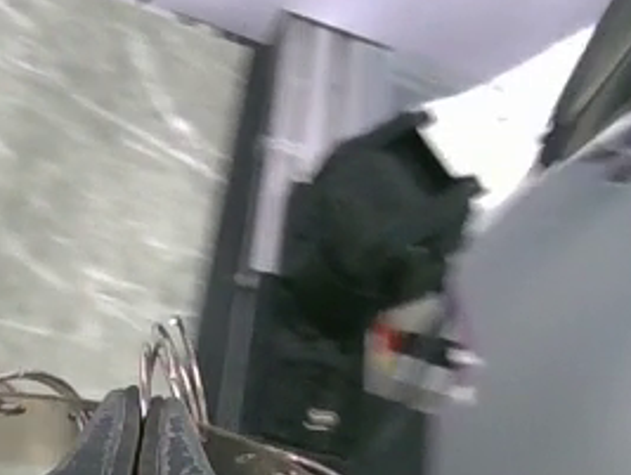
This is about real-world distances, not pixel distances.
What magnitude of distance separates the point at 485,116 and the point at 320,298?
5.57 inches

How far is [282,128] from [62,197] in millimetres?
187

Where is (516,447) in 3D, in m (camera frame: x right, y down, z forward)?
(0.126, 0.134, 0.600)

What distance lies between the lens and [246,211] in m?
0.63

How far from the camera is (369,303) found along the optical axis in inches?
21.29

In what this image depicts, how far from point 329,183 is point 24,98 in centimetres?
24.0

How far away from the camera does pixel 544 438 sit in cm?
61.6

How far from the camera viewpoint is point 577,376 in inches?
26.17

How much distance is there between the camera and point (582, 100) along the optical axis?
15.1 cm

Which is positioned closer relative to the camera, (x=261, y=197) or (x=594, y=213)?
(x=261, y=197)

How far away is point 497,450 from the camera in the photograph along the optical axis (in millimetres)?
592

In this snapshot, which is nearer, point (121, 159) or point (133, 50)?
point (121, 159)

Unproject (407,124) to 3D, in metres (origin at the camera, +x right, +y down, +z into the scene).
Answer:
(0.046, -0.058, 0.495)

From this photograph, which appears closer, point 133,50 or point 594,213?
point 133,50

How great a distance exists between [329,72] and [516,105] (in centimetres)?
28.5

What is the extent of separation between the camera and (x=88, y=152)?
60.2cm

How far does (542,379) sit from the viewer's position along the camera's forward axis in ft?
2.13

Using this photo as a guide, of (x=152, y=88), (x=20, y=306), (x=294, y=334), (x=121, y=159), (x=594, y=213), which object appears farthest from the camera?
(x=594, y=213)

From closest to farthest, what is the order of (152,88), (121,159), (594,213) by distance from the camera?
(121,159), (152,88), (594,213)

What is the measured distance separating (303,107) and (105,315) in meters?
0.26

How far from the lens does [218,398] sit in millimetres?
532

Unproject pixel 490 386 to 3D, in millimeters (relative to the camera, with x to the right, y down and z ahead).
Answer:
(113, 99, 623)

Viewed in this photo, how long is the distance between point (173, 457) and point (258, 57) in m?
0.65
